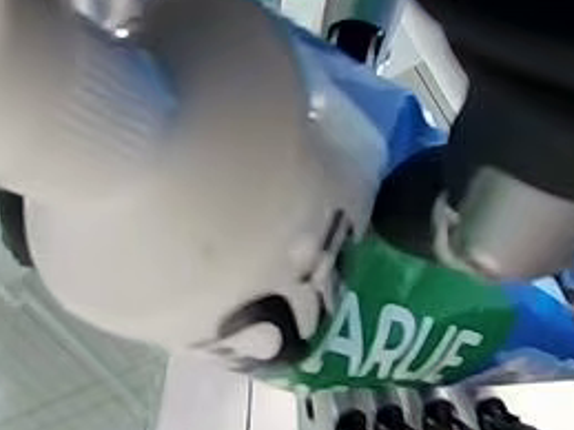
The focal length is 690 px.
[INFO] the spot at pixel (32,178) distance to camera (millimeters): 82
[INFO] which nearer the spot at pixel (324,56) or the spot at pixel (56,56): spot at pixel (56,56)
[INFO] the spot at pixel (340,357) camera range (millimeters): 134
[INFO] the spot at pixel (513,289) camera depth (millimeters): 204
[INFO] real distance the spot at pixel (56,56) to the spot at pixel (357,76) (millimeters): 63
